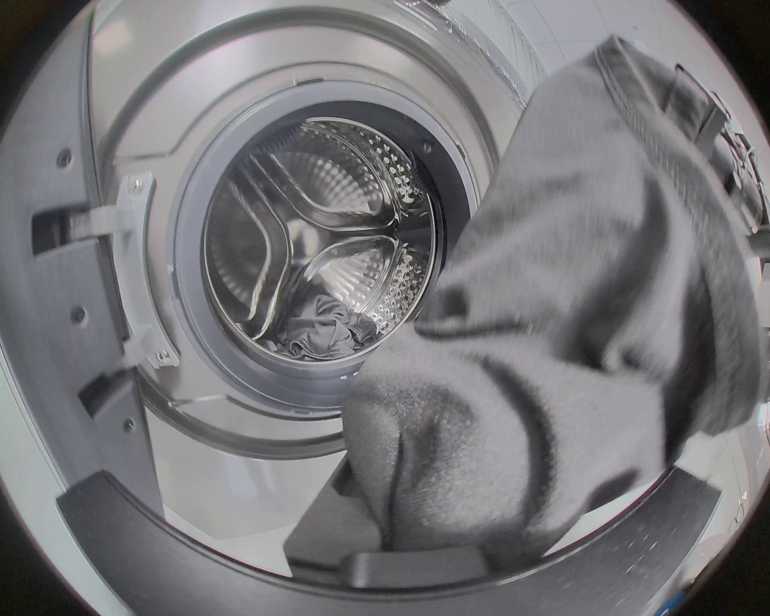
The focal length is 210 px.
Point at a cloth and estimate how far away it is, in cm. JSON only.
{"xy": [325, 330], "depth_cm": 32.9}
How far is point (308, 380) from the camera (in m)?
0.242
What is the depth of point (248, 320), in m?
0.399
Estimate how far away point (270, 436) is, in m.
0.177
